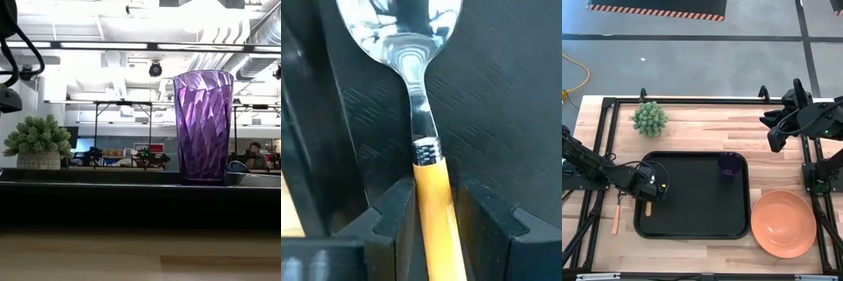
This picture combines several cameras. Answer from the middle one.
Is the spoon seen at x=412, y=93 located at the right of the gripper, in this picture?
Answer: no
